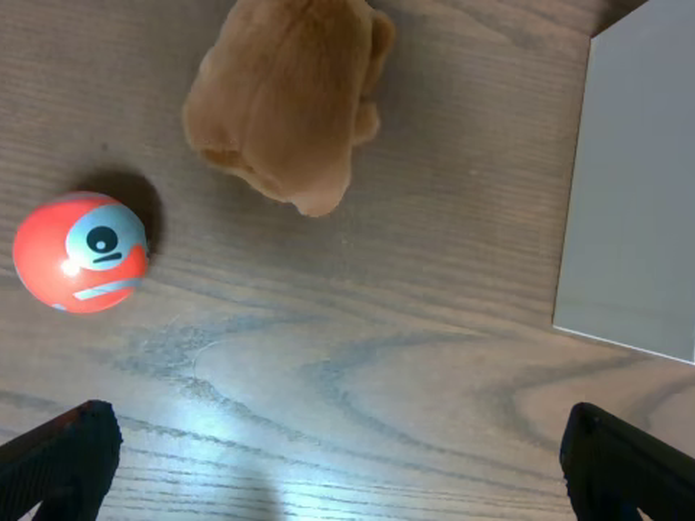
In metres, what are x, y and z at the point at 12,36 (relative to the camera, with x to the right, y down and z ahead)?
(-0.182, -0.122, 0.248)

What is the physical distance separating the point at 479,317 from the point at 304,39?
190mm

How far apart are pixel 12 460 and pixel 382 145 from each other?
0.245 metres

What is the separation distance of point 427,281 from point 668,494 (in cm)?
22.5

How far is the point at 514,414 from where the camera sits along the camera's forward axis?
0.300 meters

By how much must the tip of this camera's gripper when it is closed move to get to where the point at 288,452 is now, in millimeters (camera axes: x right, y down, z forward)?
(-32, 80, 182)

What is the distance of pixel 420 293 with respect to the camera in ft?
0.945

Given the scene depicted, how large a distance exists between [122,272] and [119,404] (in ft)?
0.292

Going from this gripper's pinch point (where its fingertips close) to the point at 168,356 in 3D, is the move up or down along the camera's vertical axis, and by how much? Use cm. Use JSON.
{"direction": "down", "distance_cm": 2.1}

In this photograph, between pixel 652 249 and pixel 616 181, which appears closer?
pixel 652 249

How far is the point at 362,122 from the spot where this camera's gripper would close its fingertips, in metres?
0.184

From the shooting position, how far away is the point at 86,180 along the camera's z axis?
25.6cm

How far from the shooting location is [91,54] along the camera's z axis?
255 millimetres

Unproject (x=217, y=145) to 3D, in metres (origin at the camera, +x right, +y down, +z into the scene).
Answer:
(-0.059, -0.053, 0.214)

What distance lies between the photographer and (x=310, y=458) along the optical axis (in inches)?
11.00

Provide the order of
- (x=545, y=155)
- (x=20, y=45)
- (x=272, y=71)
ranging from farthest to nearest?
1. (x=545, y=155)
2. (x=20, y=45)
3. (x=272, y=71)

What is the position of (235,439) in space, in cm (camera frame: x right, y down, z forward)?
(-6.6, 10.4, 27.2)

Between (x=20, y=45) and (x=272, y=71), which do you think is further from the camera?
(x=20, y=45)

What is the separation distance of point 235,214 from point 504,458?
0.740ft

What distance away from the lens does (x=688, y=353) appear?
200 mm

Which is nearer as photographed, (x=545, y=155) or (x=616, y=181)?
(x=616, y=181)

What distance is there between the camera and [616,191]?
25.7 cm

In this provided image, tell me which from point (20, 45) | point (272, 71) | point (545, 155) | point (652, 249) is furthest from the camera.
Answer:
point (545, 155)

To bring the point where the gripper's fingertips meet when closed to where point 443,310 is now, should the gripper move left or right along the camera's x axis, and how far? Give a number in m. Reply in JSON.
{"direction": "right", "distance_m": 0.062}

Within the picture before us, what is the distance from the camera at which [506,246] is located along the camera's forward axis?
0.972 ft

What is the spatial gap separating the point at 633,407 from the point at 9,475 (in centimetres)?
34.9

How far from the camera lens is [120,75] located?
0.257 m
